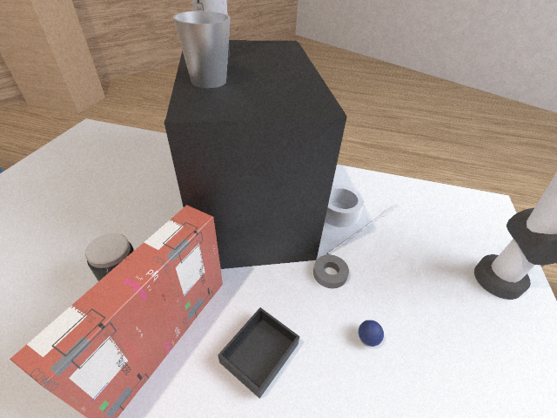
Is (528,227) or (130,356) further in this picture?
(528,227)

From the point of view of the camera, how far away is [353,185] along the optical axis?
867 mm

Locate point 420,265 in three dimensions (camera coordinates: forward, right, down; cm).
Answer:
(67.2, 31.1, 12.3)

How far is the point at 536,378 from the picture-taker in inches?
20.13

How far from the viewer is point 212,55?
458 mm

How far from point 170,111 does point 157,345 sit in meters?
0.350

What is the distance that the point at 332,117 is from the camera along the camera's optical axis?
43.8 centimetres

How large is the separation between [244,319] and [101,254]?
0.270 meters

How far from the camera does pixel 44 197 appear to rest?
2.537 feet

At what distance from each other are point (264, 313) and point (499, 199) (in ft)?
2.411

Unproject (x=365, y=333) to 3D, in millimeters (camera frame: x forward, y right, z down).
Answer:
(517, 147, 210)

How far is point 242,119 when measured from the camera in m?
0.422

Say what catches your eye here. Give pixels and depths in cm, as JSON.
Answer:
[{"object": "box", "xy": [128, 319], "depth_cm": 38.5}, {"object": "tray", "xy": [258, 351], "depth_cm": 51.9}, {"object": "cup", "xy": [204, 45], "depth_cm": 44.5}]

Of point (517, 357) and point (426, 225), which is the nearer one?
point (517, 357)

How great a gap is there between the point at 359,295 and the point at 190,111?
45.5 cm

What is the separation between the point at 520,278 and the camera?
0.598 metres

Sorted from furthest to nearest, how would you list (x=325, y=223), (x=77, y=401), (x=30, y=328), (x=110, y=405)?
(x=325, y=223) > (x=30, y=328) > (x=110, y=405) > (x=77, y=401)

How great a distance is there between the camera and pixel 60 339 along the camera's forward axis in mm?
335
